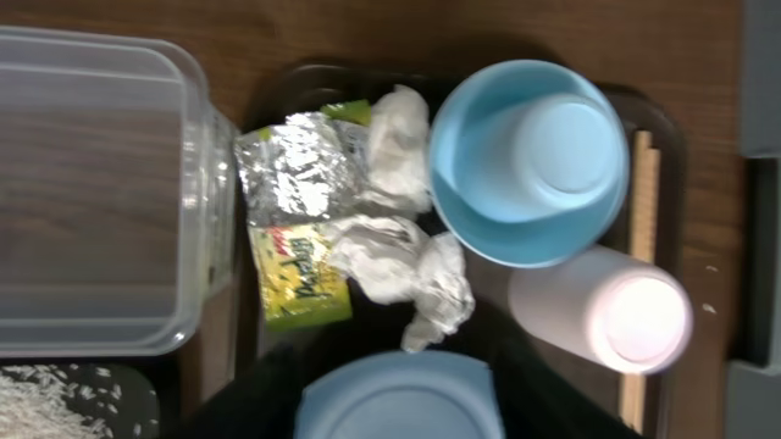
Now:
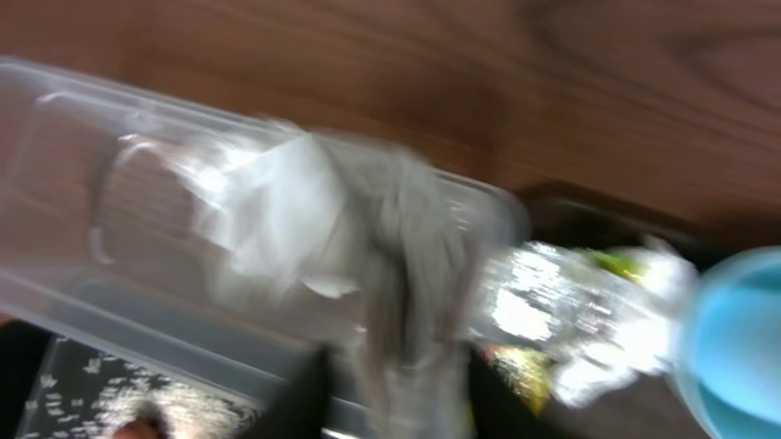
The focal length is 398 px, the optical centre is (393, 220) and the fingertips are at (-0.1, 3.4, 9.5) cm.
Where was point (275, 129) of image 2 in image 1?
out of view
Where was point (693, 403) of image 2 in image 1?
[453, 219]
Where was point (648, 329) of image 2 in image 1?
[405, 168]
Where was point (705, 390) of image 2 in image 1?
[466, 206]
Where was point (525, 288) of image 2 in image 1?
[301, 166]
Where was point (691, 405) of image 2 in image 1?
[450, 222]
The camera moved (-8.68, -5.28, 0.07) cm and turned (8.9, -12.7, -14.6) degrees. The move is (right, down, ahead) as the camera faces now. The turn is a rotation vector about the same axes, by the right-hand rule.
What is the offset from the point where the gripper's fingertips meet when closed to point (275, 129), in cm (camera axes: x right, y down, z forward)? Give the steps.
Match in image 1: out of view, so can't triangulate
Depth by eye ≈ 30.9 cm
Right of the camera = (x − centre x) × depth ÷ focal length = (275 − 393) × 30.9 ÷ 398 = -9.2 cm
Down from the camera = (y − centre y) × depth ÷ focal length = (129 − 220) × 30.9 ÷ 398 = -7.1 cm
From the fingertips = (right, down, depth) − fingertips = (-9.2, -7.1, 30.9) − (-0.1, 3.4, 9.5) = (-9.1, -10.5, 21.4) cm
Would the fingertips close on that exact spot? no
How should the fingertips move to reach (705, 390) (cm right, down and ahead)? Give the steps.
Match in image 1: (466, 206)
Lens distortion: small
Corrected for the turn = (466, 206) rotated by (-8.9, 12.7, 14.6) degrees = (556, 301)
Parallax in x = 556 − 705 = -149 px
Pixels from centre = 556 − 393 = 163 px
Depth = (focal length × move right − pixels from centre × move ahead) ÷ parallax = (398 × (-8.68) − 163 × 0.07) ÷ (-149) = (-3454.64 − 11.41) ÷ (-149) = -3466.05 ÷ (-149) = 23.3 cm
Right of the camera ≈ 18.6 cm
Down from the camera ≈ 10.1 cm
From the fingertips = (right, down, depth) − fingertips = (18.6, 10.1, 23.3) − (-0.1, 3.4, 9.5) = (18.7, 6.7, 13.8) cm
Would the fingertips close on that exact spot? no
